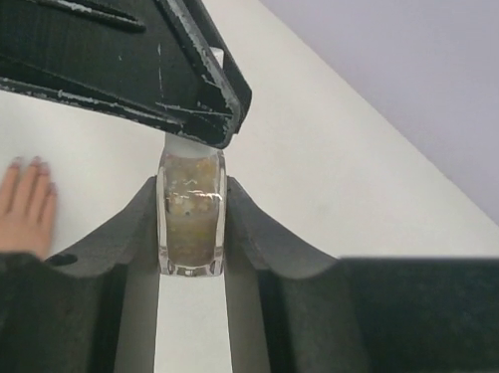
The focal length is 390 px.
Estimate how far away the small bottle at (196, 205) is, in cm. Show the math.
Actual span ≈ 2.0 cm
Endpoints: (157, 205), (224, 205)
Span in pixels = 224 − 157 = 67 px
Distance = focal length × actual span ÷ span in pixels = 390 × 2.0 ÷ 67 = 11.6 cm
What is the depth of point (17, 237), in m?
0.424
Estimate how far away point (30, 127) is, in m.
0.535
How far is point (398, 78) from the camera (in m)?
0.679
